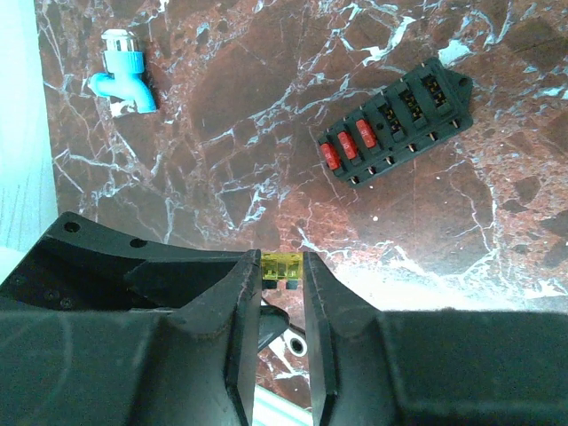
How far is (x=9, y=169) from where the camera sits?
1.803 ft

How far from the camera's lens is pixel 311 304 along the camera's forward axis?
0.09 m

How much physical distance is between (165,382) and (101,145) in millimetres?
504

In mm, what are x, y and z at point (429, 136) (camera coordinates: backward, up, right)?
(-228, 52, 94)

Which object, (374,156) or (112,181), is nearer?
(374,156)

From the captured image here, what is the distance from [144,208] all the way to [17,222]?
31.2 cm

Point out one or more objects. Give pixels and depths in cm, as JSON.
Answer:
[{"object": "fuse box", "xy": [395, 120], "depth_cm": 22.5}, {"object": "table", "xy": [222, 133], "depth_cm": 34.3}, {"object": "yellow fuse", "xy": [282, 264], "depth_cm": 15.1}]

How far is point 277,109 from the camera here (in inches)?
11.92

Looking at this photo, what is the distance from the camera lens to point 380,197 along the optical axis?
0.27 meters

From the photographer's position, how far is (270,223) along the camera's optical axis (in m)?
0.33

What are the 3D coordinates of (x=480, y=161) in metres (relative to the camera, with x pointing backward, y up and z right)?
(-0.224, 0.035, 0.126)

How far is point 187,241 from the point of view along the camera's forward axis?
0.40 metres

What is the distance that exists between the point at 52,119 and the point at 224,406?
1.999 ft

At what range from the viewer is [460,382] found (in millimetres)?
30

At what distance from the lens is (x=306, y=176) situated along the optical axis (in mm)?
298

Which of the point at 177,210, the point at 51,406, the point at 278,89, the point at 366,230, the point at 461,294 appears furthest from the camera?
the point at 177,210

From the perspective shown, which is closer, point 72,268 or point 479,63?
point 72,268

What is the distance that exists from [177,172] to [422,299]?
0.924ft
